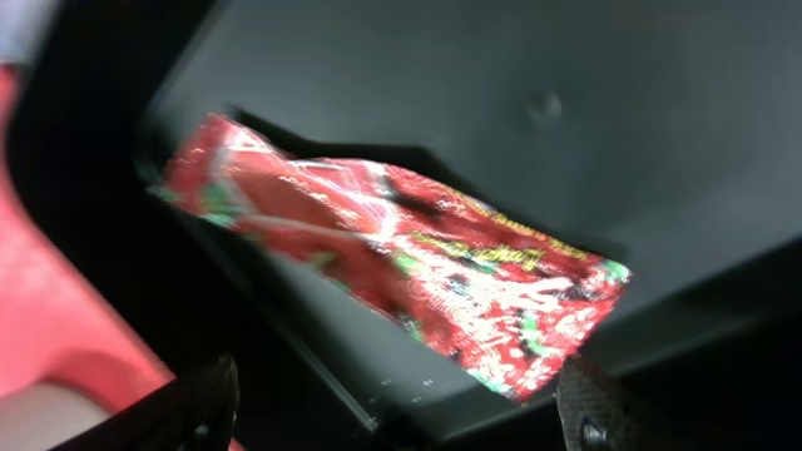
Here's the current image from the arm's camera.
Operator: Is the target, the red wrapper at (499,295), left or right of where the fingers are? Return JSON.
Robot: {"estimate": "right"}
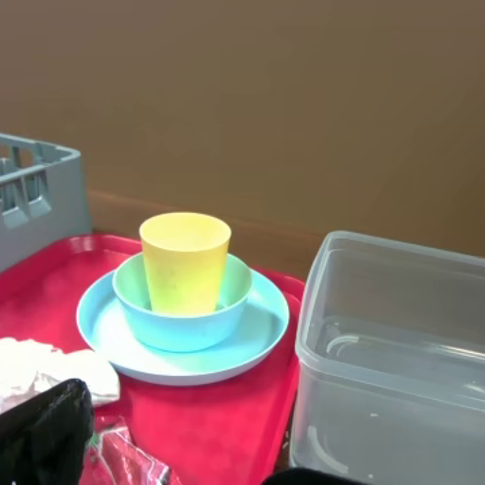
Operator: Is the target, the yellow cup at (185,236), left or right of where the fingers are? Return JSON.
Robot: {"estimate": "left"}
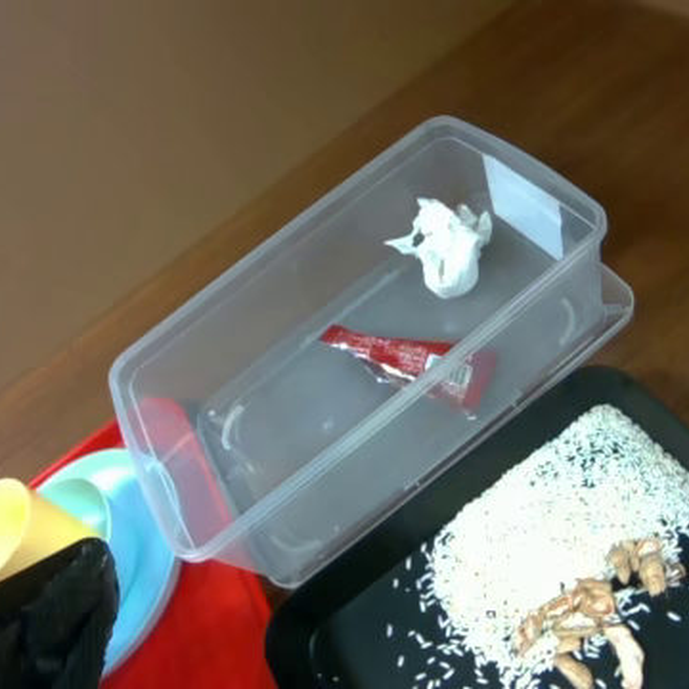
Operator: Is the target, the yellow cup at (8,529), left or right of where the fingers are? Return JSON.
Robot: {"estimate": "left"}
